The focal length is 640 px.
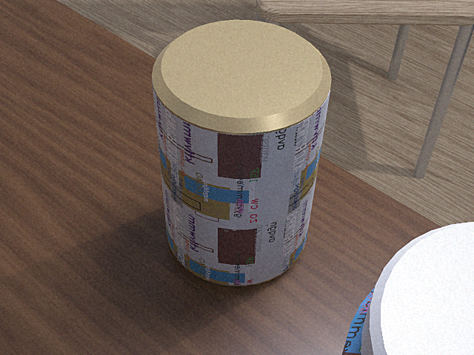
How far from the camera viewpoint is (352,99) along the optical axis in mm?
1738

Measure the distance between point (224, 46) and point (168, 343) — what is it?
137 mm

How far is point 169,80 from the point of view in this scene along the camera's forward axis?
0.253 meters

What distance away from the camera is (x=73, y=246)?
33.3cm

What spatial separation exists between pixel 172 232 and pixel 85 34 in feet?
0.711

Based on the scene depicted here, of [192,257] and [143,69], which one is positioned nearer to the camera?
[192,257]

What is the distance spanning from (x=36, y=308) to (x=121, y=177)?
9.2cm

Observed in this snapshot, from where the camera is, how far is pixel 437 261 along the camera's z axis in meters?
0.143

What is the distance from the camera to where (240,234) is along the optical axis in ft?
0.929

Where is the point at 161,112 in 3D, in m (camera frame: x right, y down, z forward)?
(-0.030, -0.026, 0.256)

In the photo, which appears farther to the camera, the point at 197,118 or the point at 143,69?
the point at 143,69

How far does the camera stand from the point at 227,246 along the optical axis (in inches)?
11.42

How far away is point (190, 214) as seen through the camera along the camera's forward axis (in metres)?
0.283

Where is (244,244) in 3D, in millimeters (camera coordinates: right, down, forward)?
(4, 30, 288)

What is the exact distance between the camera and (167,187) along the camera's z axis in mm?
290

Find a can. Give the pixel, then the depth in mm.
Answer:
(239, 146), 244 mm

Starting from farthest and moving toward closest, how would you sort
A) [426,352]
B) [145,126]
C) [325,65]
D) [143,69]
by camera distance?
[143,69] → [145,126] → [325,65] → [426,352]

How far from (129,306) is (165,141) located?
91 mm
